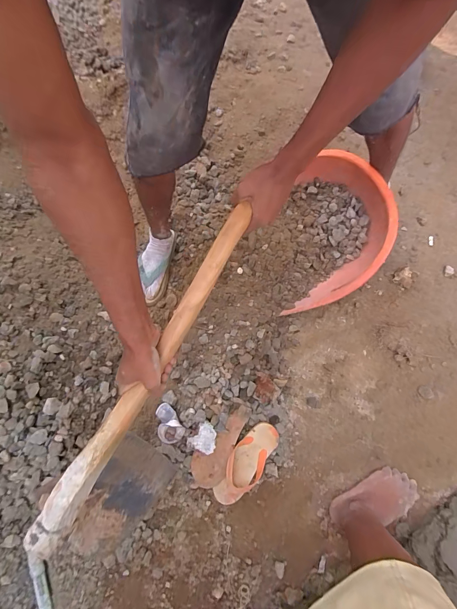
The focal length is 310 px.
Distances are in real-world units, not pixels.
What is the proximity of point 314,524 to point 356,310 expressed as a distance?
1.932ft

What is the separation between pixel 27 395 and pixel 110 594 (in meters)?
0.520

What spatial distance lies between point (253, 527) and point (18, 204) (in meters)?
1.233

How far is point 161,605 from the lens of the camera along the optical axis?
741 millimetres

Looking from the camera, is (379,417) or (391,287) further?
(391,287)

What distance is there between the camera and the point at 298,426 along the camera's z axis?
0.852m

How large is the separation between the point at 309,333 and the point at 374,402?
0.847 ft

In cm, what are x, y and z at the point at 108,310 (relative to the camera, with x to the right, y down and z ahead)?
(-15.3, 0.7, 39.6)

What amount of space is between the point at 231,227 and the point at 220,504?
717 mm

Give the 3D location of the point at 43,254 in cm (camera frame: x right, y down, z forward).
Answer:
(-55.4, -14.8, 92.6)

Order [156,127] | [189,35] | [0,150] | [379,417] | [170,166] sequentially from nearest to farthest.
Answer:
[189,35] < [156,127] < [170,166] < [379,417] < [0,150]

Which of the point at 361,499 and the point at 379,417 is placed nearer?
the point at 361,499

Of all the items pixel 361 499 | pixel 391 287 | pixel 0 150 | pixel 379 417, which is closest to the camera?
pixel 361 499

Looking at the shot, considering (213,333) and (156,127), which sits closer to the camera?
(156,127)

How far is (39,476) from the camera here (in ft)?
2.378

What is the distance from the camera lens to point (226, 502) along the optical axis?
801mm

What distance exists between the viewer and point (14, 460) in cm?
73.8

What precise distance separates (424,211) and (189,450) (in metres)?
1.058

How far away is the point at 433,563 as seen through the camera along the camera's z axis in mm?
760

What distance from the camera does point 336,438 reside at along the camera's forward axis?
845 mm

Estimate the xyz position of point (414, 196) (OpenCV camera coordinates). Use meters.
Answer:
(0.633, -0.366, 1.053)

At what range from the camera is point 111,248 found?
36.4cm

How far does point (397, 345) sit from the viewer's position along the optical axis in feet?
2.918
